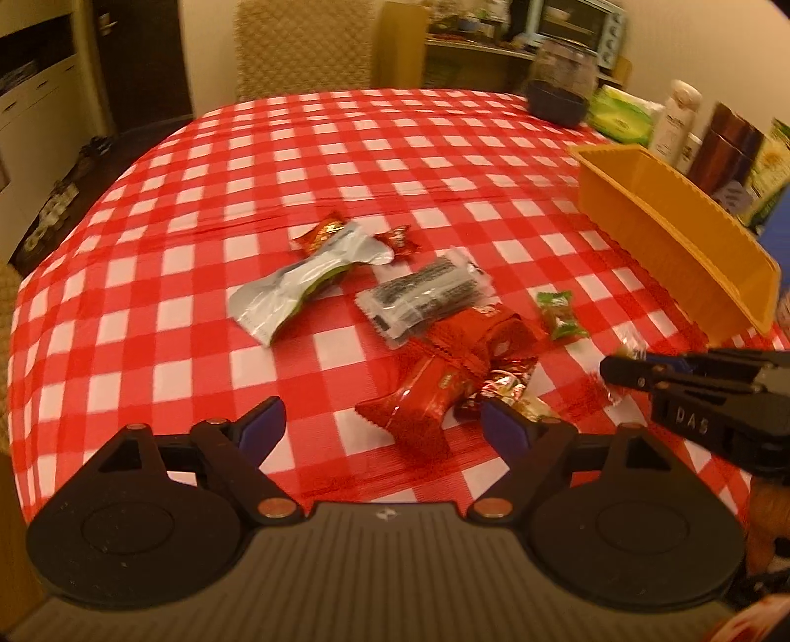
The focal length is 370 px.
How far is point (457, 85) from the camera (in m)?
1.280
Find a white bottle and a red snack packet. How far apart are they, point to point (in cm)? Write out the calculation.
White bottle: at (673, 128), depth ≈ 43.3 cm
Red snack packet: at (396, 239), depth ≈ 27.2 cm
Offset in the image plane ≈ 56.1 cm
Depth offset = 43.3 - 27.2 = 16.1 cm
Distance = √(offset in the image plane² + depth offset²) = √(56.1² + 16.1²) = 58.4 cm
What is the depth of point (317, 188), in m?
0.336
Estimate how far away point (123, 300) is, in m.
0.234
